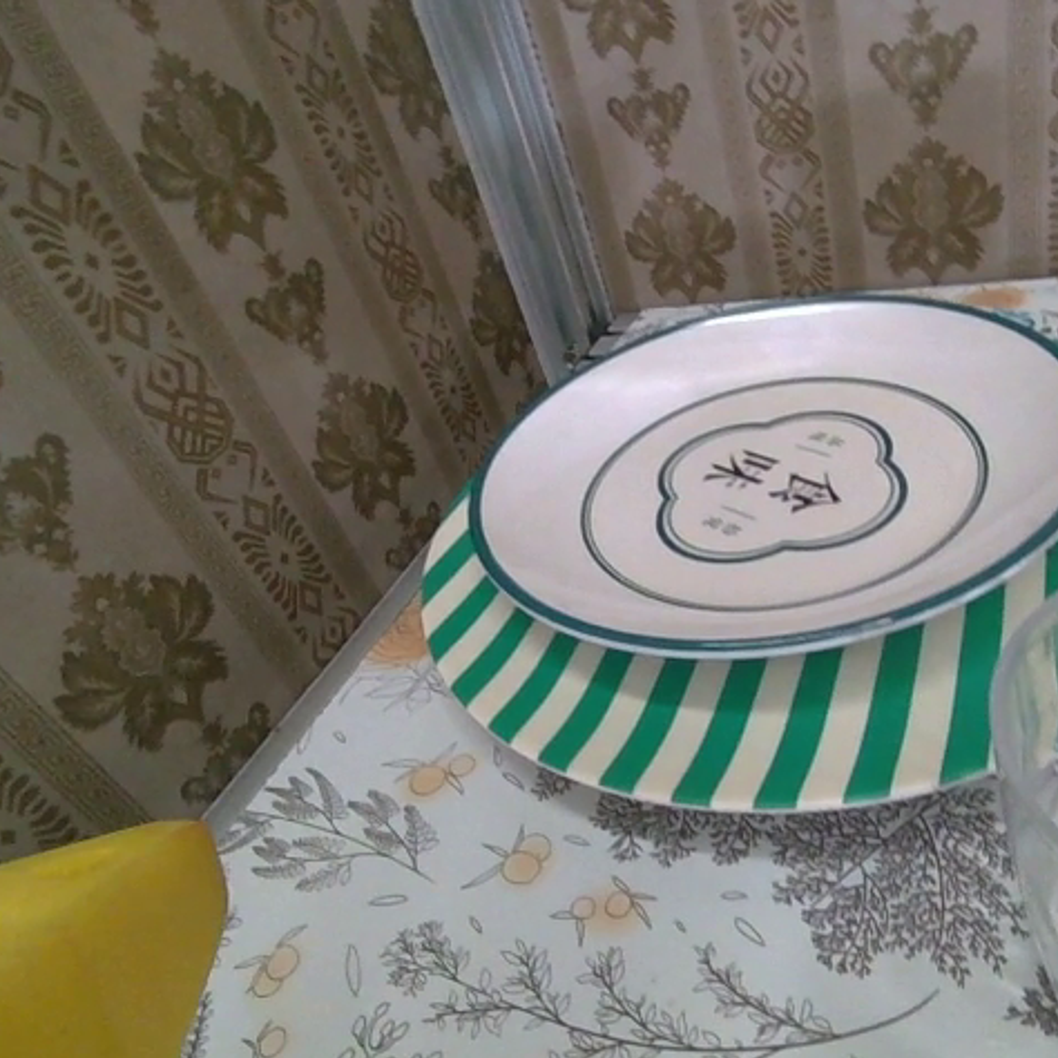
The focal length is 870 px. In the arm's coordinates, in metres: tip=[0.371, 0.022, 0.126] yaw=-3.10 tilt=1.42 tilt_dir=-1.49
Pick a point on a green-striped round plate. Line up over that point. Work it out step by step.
Green-striped round plate: pixel (873, 719)
Spot straight below the gripper: below the picture
Error right in the picture ≈ 0.036 m
Error up in the picture ≈ 0.093 m
Picture right, in the arm's axes = (cos(yaw), sin(yaw)) = (cos(-3.10), sin(-3.10)) = (-0.999, -0.042)
Picture up, in the arm's axes = (-sin(yaw), cos(yaw)) = (0.042, -0.999)
Move = error right × picture right + error up × picture up = 0.036 × (-0.999, -0.042) + 0.093 × (0.042, -0.999) = (-0.032, -0.094) m
New position = tip + move = (0.371, 0.022) + (-0.032, -0.094) = (0.339, -0.072) m
Length of the move = √((-0.032)² + (-0.094)²) = 0.099 m
Lined up already (within 0.02 m)? 0.099 ≥ 0.02, so no
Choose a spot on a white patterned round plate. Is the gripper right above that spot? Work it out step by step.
White patterned round plate: pixel (777, 478)
Spot straight below the gripper: below the picture
Error right in the picture ≈ 0.027 m
Error up in the picture ≈ 0.196 m
Picture right, in the arm's axes = (cos(yaw), sin(yaw)) = (cos(-3.10), sin(-3.10)) = (-0.999, -0.042)
Picture up, in the arm's axes = (-sin(yaw), cos(yaw)) = (0.042, -0.999)
Move = error right × picture right + error up × picture up = 0.027 × (-0.999, -0.042) + 0.196 × (0.042, -0.999) = (-0.019, -0.197) m
New position = tip + move = (0.371, 0.022) + (-0.019, -0.197) = (0.352, -0.175) m
Length of the move = √((-0.019)² + (-0.197)²) = 0.198 m
Lined up (within 0.02 m)? 0.198 ≥ 0.02, so no
